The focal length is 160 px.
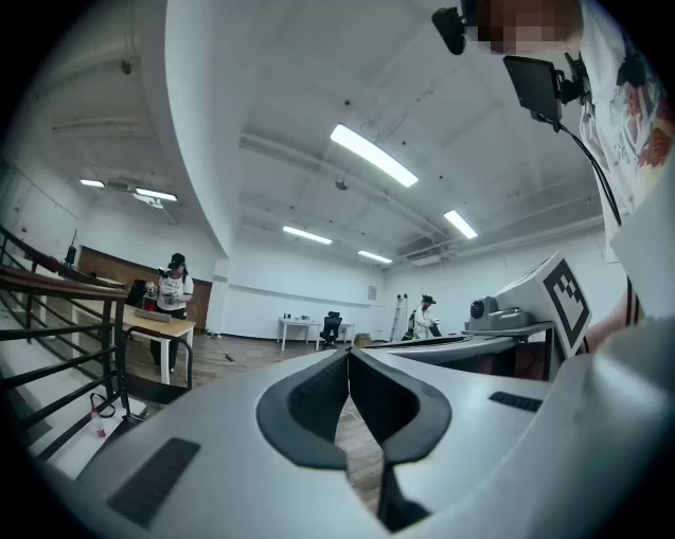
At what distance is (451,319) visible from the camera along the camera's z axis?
3.882 m

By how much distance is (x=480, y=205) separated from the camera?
2.862 m

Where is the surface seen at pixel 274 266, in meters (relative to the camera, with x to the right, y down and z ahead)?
(-1.890, -0.097, 4.740)

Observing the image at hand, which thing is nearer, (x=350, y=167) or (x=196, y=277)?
(x=350, y=167)

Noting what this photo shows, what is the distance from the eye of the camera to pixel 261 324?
4.350m

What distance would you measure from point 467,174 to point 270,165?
3.680 meters

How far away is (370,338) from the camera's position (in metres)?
5.748

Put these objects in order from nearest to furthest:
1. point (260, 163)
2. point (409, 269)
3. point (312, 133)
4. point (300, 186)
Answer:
1. point (312, 133)
2. point (260, 163)
3. point (300, 186)
4. point (409, 269)

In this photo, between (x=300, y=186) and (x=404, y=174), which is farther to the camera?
(x=300, y=186)

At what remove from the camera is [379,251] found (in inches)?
203.42

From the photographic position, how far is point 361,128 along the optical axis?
6.221ft

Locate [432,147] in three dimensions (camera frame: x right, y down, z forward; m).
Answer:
(1.521, -1.977, 2.011)

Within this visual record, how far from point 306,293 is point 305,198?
2915mm

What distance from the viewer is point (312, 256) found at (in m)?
5.332

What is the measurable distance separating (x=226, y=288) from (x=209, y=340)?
1.436 m

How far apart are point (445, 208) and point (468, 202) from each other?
55.9 centimetres

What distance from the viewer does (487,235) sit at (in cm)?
319.4

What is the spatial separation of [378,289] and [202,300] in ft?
19.849

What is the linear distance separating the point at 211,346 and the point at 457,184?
6.024 meters

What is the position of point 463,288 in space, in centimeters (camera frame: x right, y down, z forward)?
(350.1, 53.2, 380.2)

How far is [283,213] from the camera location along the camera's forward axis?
381.9cm

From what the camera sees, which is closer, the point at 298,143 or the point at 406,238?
the point at 298,143

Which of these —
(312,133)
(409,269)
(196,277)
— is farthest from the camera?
(409,269)
